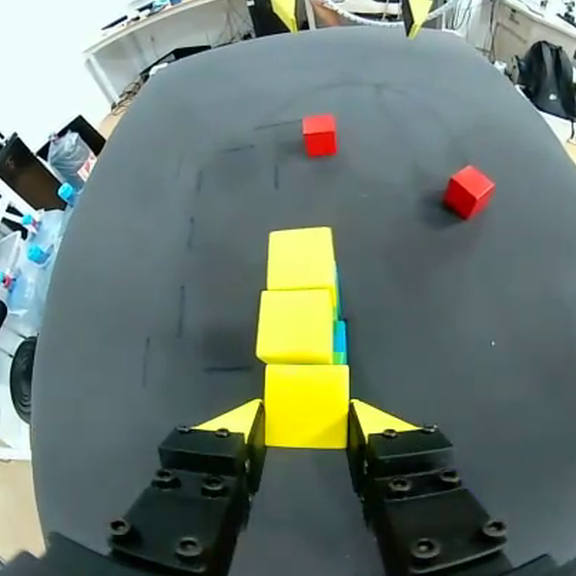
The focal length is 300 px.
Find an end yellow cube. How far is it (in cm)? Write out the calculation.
Location: (301, 254)
Opposite edges: (267, 268), (334, 268)
Apparent size = 334 - 267 = 67 px
Actual size ≈ 3.1 cm
Distance from the camera = focal length × actual size / apparent size = 300 × 3.1 / 67 = 13.9 cm
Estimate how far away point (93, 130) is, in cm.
140.9
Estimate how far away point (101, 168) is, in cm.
34.4
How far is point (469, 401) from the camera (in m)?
0.179
